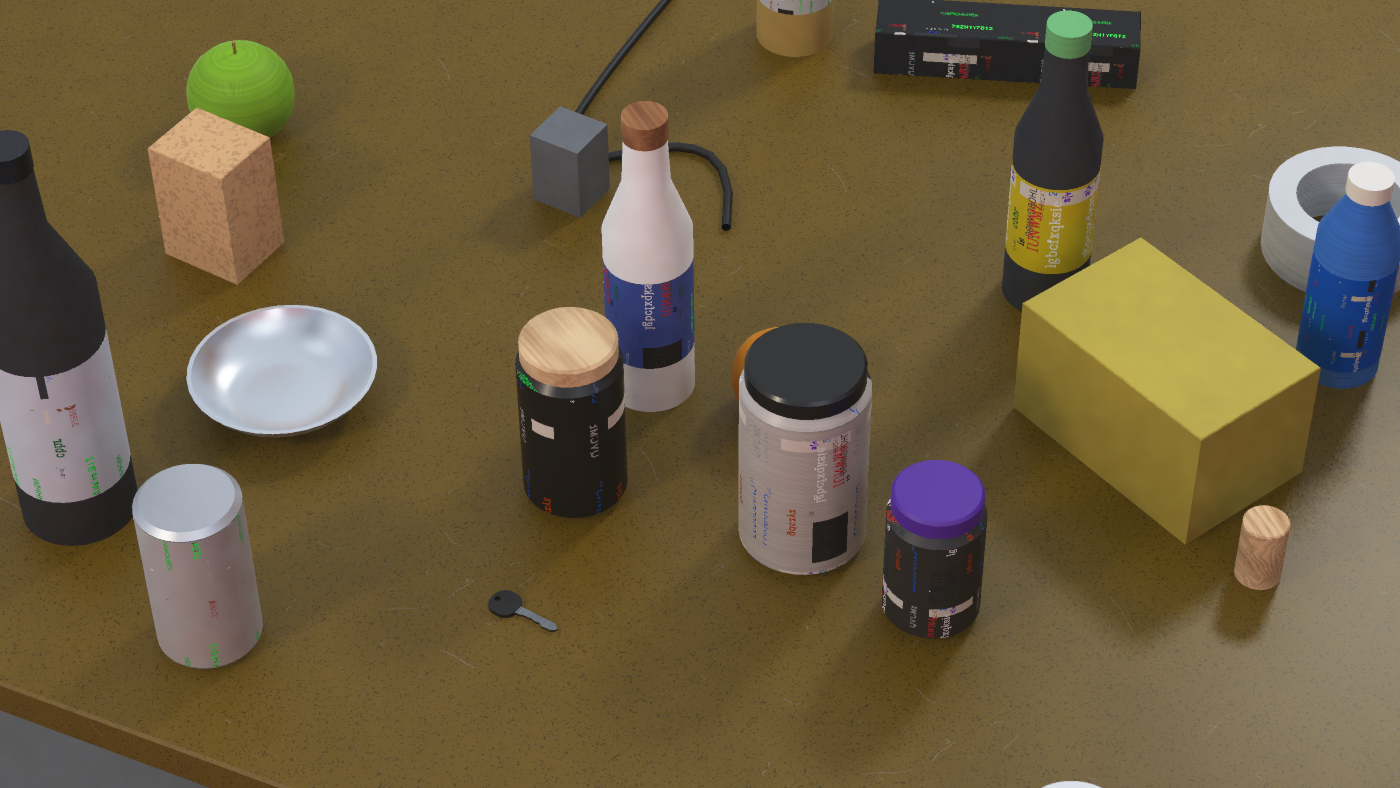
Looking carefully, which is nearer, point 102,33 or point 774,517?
point 774,517

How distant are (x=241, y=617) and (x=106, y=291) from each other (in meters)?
0.376

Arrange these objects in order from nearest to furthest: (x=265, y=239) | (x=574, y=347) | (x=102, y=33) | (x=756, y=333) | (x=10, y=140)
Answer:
1. (x=10, y=140)
2. (x=574, y=347)
3. (x=756, y=333)
4. (x=265, y=239)
5. (x=102, y=33)

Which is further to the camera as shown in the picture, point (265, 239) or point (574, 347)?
point (265, 239)

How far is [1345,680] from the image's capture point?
1837mm

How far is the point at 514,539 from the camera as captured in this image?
6.332 ft

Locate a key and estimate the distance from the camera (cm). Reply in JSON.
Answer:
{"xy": [514, 607], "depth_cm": 188.2}

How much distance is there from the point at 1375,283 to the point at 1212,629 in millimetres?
271

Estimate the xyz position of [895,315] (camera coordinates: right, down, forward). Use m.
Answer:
(0.137, -0.055, 2.085)

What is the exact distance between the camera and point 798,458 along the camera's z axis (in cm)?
182.6

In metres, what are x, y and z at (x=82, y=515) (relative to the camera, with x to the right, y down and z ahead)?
(-0.397, 0.078, 1.912)

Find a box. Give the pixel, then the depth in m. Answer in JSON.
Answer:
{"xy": [1164, 388], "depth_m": 1.890}

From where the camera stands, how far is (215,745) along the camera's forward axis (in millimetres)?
1806

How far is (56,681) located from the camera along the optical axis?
1.844 metres

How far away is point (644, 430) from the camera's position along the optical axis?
200.3 cm

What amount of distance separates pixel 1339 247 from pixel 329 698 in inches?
28.29

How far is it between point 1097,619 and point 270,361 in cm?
59.7

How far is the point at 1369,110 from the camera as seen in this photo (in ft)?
7.381

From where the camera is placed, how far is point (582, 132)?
2.142m
